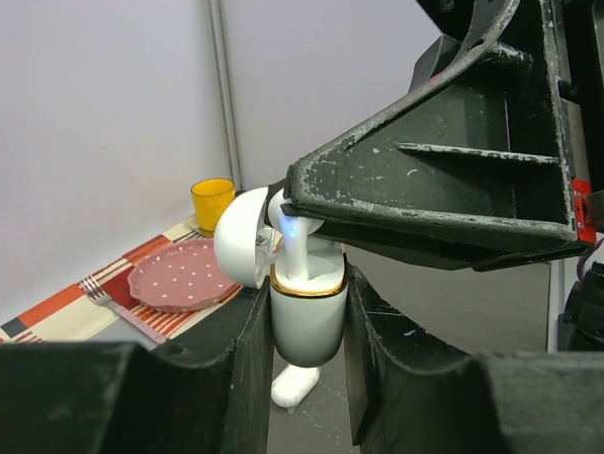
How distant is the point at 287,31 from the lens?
2.603 feet

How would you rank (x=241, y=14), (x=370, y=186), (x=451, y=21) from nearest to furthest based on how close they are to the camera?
(x=370, y=186) → (x=451, y=21) → (x=241, y=14)

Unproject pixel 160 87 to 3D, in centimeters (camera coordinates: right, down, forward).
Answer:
(-28.3, -27.8, 78.7)

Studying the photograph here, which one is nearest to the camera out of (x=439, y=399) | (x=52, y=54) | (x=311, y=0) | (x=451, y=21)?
(x=439, y=399)

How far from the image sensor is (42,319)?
1.967 ft

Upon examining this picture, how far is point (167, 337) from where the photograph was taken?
1.831 ft

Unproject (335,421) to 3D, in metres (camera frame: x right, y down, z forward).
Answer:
(0.037, 0.215, 0.436)

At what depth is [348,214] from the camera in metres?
0.102

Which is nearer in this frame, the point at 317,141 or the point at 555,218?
the point at 555,218

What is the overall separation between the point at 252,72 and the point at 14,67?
449 mm

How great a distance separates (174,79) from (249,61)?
16.9cm

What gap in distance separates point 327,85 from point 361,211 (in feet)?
2.480

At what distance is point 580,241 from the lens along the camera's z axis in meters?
0.111

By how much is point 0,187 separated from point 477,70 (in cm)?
67.6

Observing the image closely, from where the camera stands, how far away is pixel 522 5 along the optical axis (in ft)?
0.437

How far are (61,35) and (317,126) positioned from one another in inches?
18.98

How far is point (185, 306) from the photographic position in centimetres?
59.0

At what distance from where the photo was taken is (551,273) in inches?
25.55

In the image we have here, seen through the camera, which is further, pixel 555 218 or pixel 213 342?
pixel 555 218

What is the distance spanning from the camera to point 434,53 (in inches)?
6.70

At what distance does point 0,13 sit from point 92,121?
0.611 feet

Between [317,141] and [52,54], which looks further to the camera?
[317,141]

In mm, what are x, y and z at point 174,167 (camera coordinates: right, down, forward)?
(-278, -129, 862)
